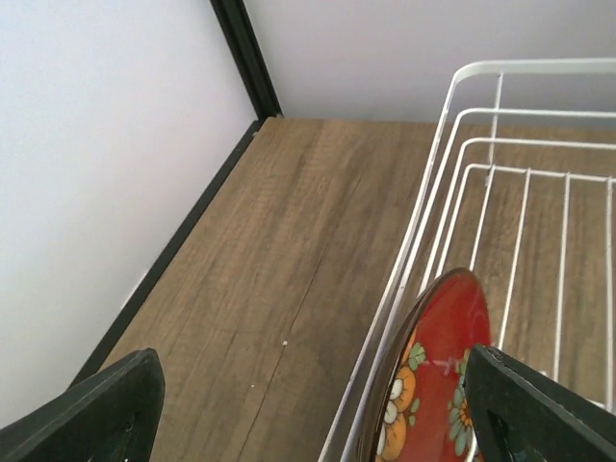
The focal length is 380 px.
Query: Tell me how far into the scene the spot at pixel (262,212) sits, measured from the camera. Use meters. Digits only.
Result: 0.426
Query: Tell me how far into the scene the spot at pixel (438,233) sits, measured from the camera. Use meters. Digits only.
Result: 0.345
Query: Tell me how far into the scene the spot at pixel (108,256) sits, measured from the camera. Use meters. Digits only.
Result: 0.388
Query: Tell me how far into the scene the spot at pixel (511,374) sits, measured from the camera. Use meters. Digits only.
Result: 0.074
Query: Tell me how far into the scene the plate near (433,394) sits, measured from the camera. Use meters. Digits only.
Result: 0.190
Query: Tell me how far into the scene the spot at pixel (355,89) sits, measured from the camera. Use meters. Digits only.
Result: 0.522
